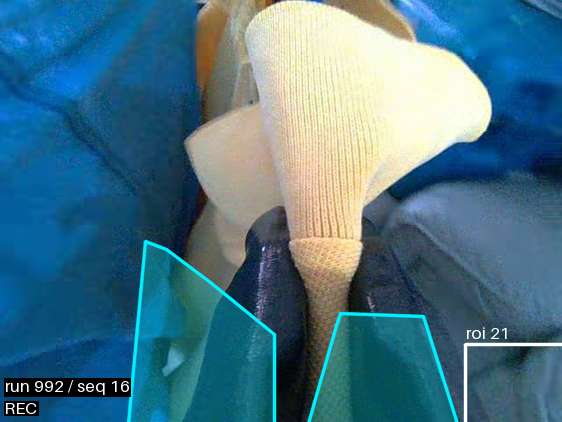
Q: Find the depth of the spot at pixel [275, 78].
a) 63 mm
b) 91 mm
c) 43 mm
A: b
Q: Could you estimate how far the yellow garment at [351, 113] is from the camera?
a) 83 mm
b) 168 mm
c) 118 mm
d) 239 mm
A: a
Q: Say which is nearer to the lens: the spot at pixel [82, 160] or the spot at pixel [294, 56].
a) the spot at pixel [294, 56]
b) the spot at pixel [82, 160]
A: a
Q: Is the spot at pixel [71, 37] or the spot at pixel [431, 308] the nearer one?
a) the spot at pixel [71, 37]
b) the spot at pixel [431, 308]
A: b
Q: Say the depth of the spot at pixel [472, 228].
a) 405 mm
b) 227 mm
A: a
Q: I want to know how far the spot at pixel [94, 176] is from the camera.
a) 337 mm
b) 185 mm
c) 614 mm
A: b
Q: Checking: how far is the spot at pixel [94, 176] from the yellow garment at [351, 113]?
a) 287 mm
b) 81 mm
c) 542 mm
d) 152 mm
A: d
